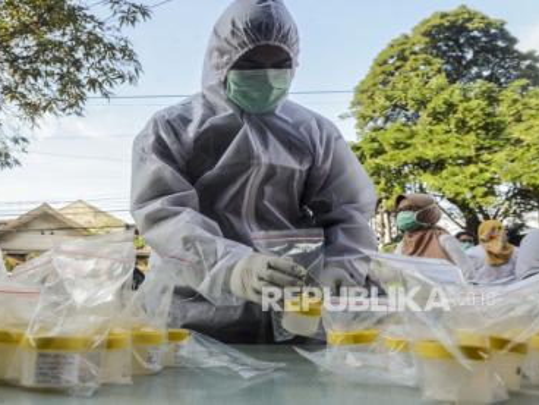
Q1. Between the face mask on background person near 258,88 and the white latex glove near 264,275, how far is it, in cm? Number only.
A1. 45.9

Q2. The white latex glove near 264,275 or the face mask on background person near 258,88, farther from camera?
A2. face mask on background person

